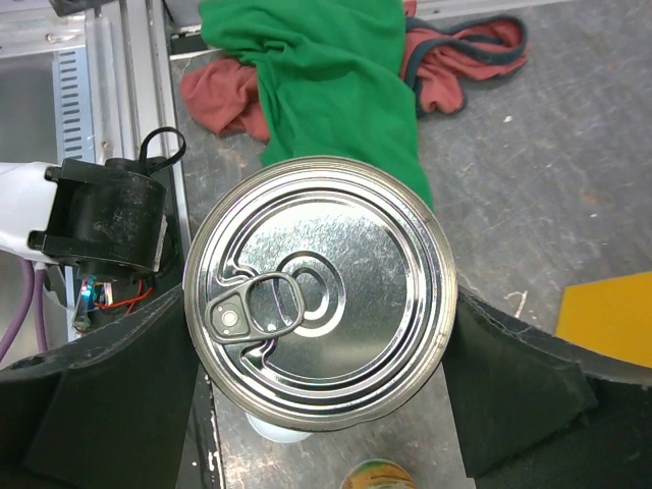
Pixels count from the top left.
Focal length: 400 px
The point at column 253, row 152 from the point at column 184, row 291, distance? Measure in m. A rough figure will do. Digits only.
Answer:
0.34
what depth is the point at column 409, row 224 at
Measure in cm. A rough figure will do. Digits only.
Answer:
12
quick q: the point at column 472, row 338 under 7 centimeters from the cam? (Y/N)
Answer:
N
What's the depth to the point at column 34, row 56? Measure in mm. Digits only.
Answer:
451
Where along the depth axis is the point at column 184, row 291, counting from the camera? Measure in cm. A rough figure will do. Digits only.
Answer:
12
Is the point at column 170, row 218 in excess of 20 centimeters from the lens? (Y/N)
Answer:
Y
